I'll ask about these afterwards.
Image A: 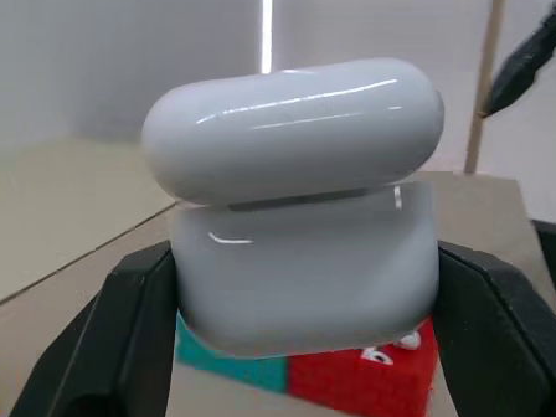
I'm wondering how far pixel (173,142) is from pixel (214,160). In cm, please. 0.7
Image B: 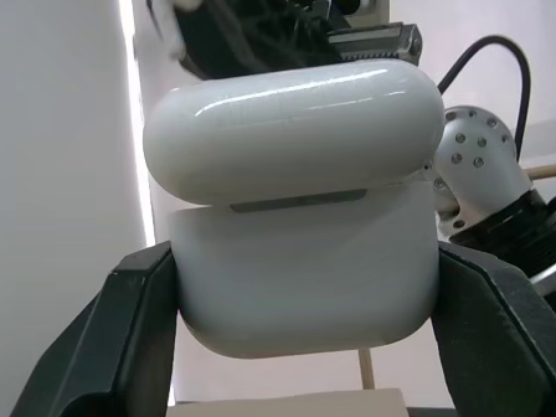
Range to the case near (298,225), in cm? 8.8
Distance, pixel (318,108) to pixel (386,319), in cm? 3.9
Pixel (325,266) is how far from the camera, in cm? 8.7
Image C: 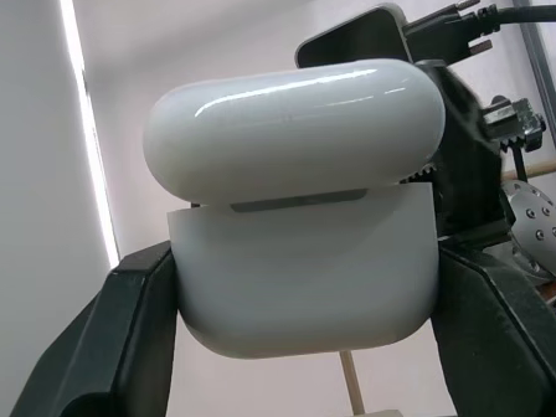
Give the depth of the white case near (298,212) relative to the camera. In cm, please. 8.9
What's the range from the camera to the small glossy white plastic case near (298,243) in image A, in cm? 8.7
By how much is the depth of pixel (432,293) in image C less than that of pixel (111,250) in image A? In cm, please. 35.7
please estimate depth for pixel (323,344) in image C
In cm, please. 8.9
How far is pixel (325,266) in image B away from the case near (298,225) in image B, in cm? 0.9
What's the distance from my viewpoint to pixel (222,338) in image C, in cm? 9.0
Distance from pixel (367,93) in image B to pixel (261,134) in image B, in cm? 1.8
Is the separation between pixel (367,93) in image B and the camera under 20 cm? yes
